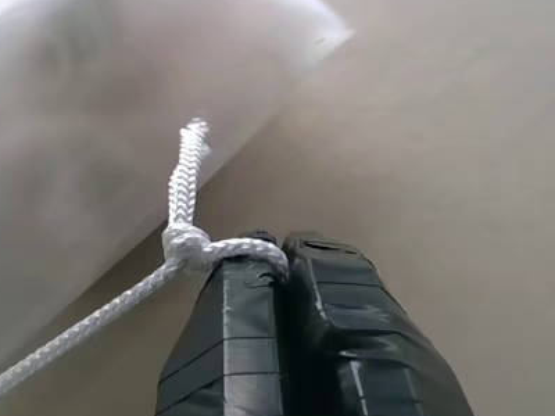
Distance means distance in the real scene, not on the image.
direct distance pixel <278, 279>–pixel <414, 329>: 2 cm.
measured depth of pixel <222, 309>: 7 cm.
pixel <222, 309> ↔ pixel <346, 268> distance: 2 cm.
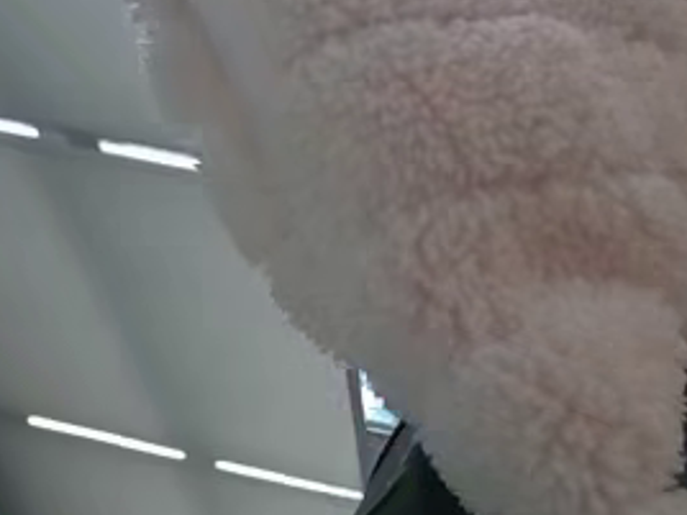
direct distance pixel <634, 262>–pixel <165, 75>: 4 cm.
measured depth of pixel <552, 8>: 8 cm.
pixel <588, 383> ↔ pixel <565, 239> distance: 1 cm.
